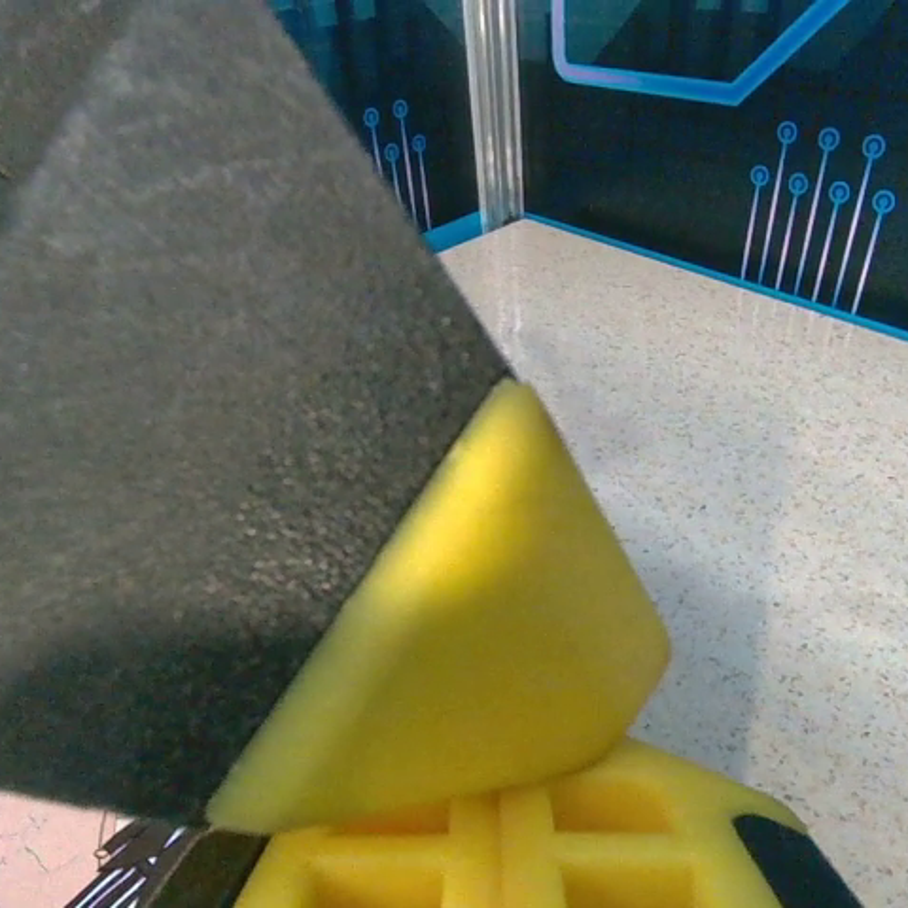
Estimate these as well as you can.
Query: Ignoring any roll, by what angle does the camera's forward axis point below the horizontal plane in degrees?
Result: approximately 37°
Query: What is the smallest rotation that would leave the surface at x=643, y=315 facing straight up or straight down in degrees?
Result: approximately 0°
